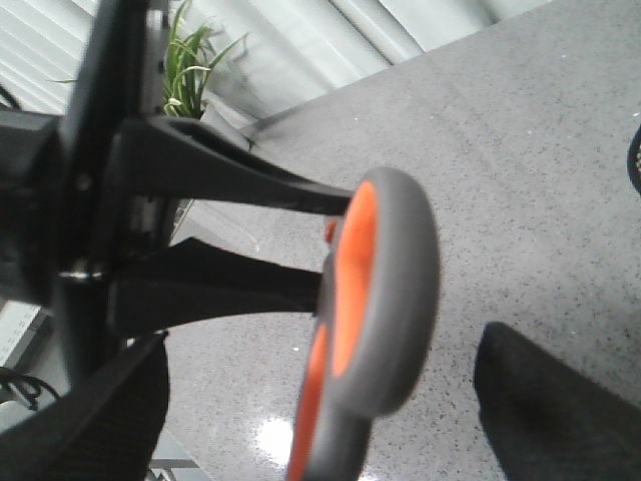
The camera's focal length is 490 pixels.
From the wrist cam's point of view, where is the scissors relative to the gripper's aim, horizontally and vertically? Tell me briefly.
0.007 metres to the right and 0.036 metres up, then it's aligned.
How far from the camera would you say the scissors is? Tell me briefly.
About 0.077 metres from the camera.
